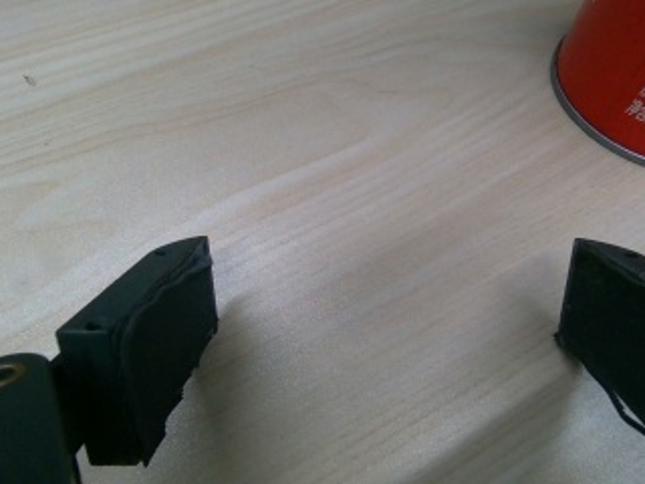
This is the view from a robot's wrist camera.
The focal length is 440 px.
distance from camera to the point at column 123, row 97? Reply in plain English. Somewhere near 0.142 m.
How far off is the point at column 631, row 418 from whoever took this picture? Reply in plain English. 0.089 m.
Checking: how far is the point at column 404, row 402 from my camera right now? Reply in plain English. I'd estimate 0.093 m.
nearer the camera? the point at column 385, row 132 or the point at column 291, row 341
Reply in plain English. The point at column 291, row 341, by the look of it.
